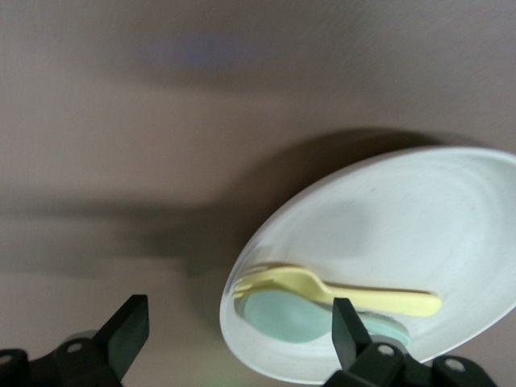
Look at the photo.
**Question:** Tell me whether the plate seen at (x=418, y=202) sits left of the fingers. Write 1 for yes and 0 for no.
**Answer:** 0

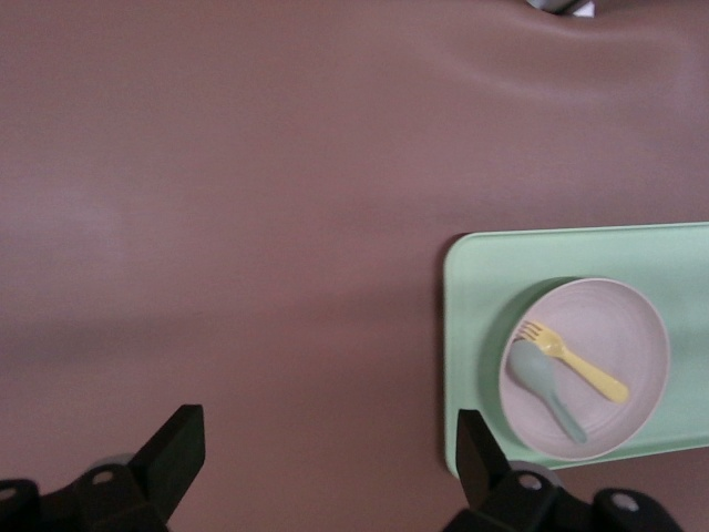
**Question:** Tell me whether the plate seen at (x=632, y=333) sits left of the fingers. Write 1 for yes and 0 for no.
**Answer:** 0

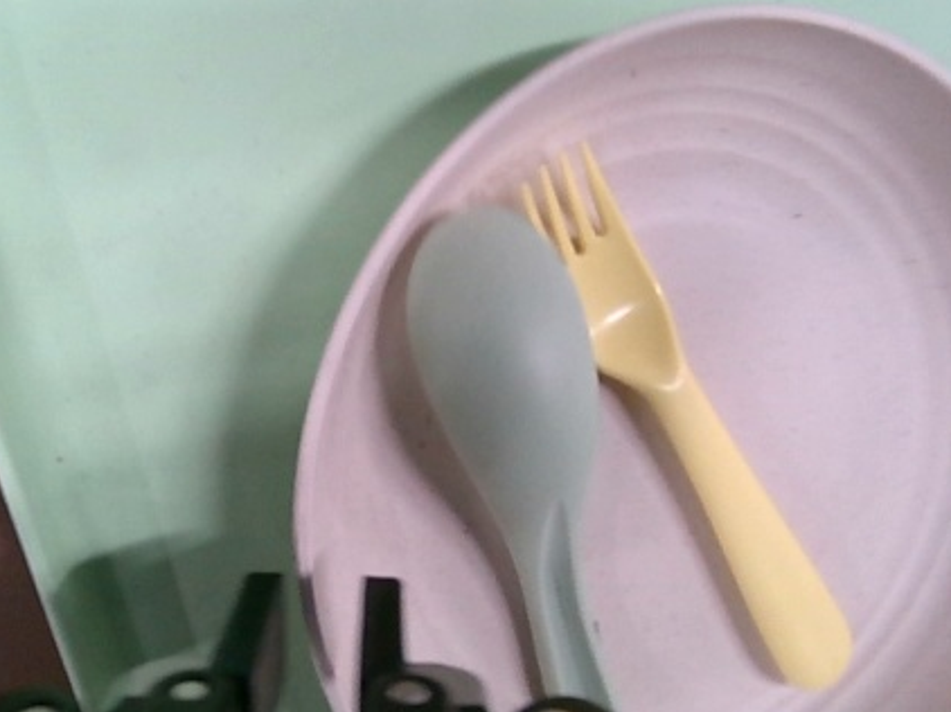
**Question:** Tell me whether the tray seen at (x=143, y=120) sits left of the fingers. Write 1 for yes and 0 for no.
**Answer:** 1

